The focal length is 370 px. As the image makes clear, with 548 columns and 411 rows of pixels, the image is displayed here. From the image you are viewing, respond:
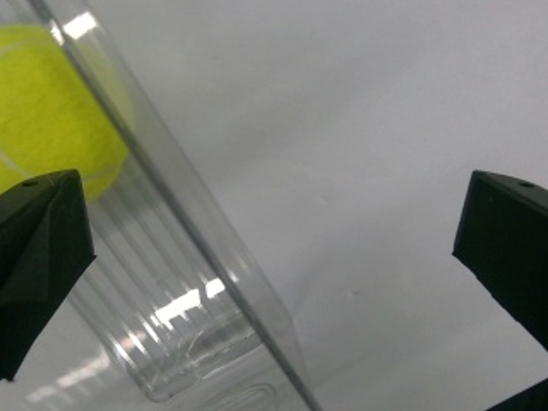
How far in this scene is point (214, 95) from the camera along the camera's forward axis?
0.577 feet

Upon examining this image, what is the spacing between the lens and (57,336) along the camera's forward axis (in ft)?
0.634

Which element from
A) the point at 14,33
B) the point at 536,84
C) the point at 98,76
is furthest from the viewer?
the point at 536,84

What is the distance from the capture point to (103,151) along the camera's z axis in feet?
0.413

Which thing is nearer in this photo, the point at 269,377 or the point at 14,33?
the point at 14,33

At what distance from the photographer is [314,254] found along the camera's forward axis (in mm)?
198

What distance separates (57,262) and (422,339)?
0.202 meters

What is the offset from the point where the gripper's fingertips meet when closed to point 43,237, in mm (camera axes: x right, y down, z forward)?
(-44, 11, -38)

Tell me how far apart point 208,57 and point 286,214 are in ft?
0.280

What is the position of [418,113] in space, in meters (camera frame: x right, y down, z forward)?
(0.072, -0.045, 0.187)

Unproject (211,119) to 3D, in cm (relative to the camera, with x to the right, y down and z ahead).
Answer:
(-3.0, -4.2, 17.8)

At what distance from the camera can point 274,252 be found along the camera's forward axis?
0.196 m

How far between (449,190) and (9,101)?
0.195m

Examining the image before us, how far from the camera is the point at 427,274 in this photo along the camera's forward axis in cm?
20.7

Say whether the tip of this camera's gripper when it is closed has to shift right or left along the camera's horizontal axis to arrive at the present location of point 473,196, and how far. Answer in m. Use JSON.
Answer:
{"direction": "right", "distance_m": 0.047}

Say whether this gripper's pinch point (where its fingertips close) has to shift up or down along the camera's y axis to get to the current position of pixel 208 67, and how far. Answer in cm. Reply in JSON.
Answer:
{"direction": "up", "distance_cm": 6.0}

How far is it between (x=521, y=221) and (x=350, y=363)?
16.4 cm

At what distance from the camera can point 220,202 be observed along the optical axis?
0.187 metres

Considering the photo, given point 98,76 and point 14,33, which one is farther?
point 98,76

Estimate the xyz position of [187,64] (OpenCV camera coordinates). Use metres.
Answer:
(-0.041, -0.066, 0.172)

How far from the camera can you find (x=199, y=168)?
183 mm

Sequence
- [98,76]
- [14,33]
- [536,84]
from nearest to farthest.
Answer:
1. [14,33]
2. [98,76]
3. [536,84]

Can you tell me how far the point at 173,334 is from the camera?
7.85 inches

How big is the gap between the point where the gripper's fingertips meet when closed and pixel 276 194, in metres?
0.081

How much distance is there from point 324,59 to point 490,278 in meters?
0.128

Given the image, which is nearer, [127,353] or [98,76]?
[98,76]

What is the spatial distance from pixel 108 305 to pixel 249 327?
7.6 centimetres
